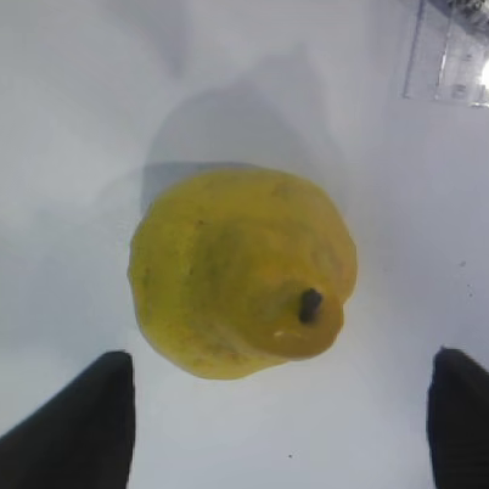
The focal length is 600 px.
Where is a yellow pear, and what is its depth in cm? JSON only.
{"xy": [242, 273], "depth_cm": 15.1}
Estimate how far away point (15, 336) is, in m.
0.230
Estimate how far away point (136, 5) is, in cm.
20.2
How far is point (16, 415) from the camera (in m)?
0.239
